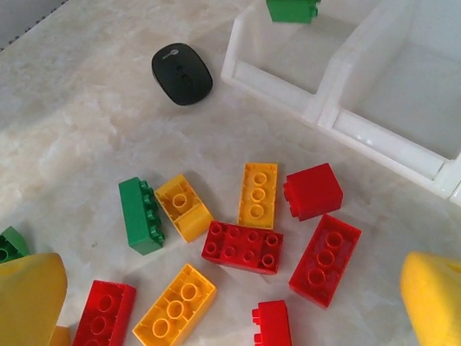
1. A vertical line sweeps across the photo from left to right. Which does it reach last, the black oval mouse or the small green lego at (290, 4)?
the small green lego
2. Which way in the image would the small green lego at (290, 4) need to slide to cover the black oval mouse, right or left?
left
3. First claim: the small green lego at (290, 4) is not nearer the camera than the black oval mouse. Second claim: the black oval mouse is not nearer the camera than the small green lego at (290, 4). Which is accurate, the first claim or the second claim?
the second claim
4. If the only one of the black oval mouse and the small green lego at (290, 4) left unmoved is the one nearest the lens, is the black oval mouse left unmoved?
no
